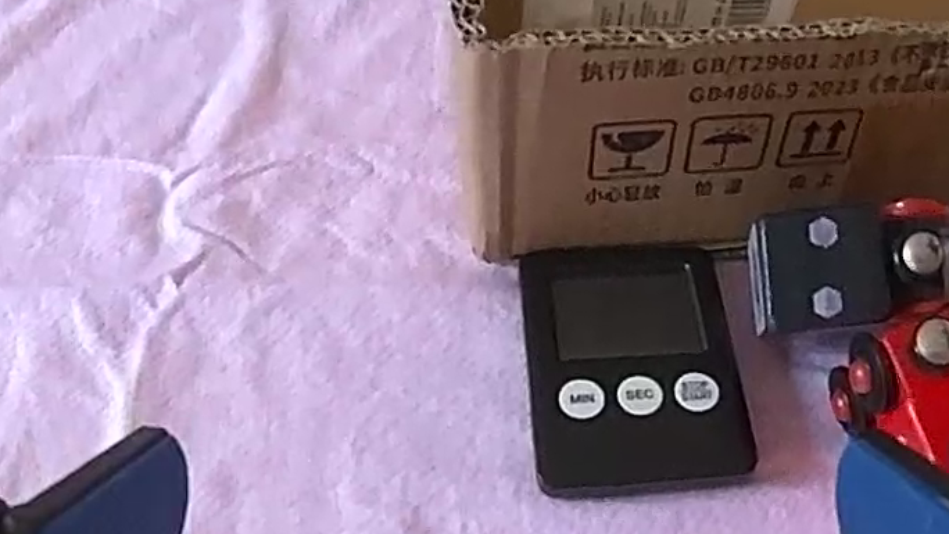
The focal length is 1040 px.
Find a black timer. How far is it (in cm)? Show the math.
Location: (629, 350)
Endpoints: (529, 377), (734, 360)
Size in the image = sqrt((734 - 529)^2 + (377 - 360)^2) = 206 px
True size: about 5.1 cm
Depth = focal length * true size / size in the image = 1040 * 5.1 / 206 = 25.7 cm
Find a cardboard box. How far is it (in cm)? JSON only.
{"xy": [937, 29], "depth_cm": 23.2}
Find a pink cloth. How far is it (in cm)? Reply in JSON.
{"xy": [181, 199], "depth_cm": 29.3}
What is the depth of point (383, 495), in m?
0.23
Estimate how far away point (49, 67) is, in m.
0.33
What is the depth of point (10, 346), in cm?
25.7
